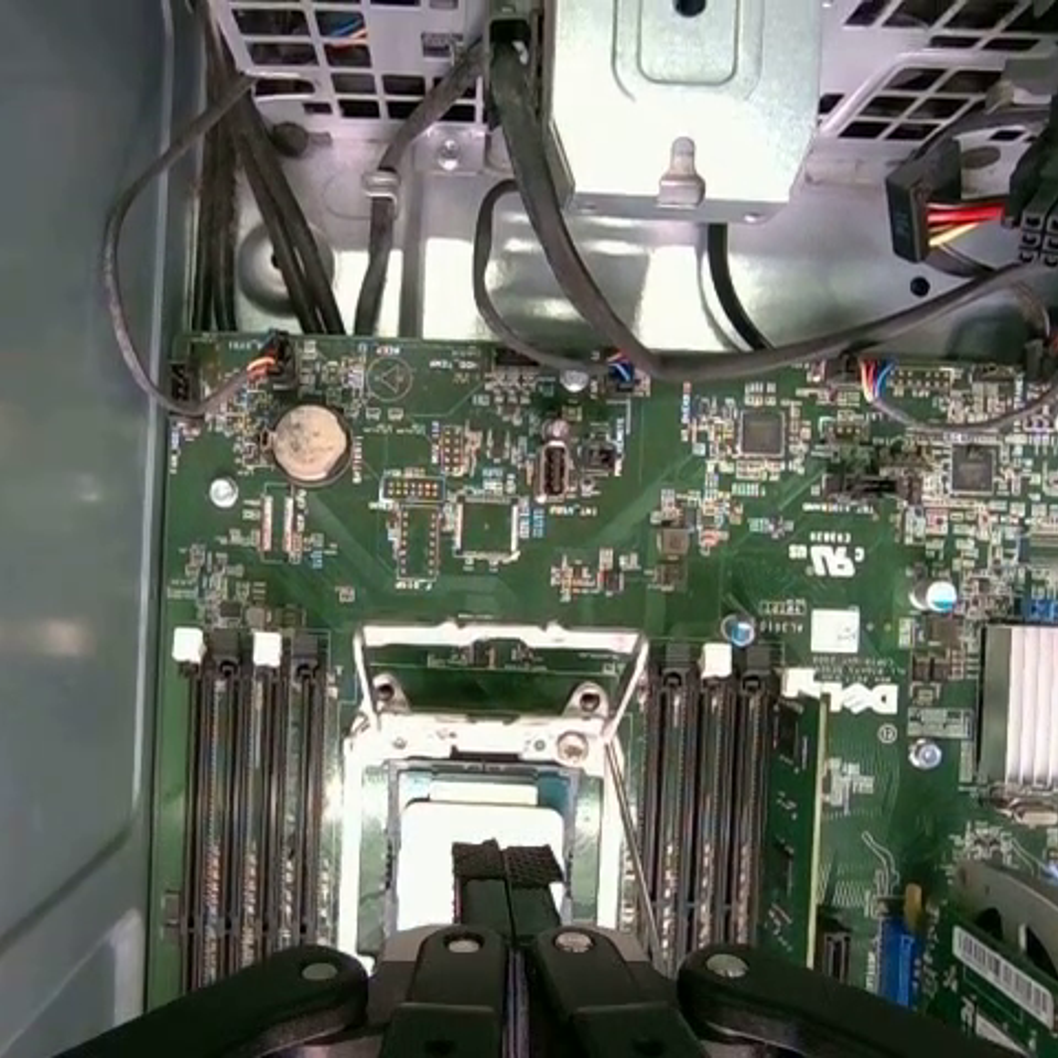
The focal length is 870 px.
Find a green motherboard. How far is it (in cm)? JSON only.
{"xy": [799, 563], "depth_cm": 23.7}
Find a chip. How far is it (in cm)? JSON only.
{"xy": [761, 428], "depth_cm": 23.7}
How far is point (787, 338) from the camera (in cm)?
25.1
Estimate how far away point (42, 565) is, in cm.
17.7
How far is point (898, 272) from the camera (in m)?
0.25
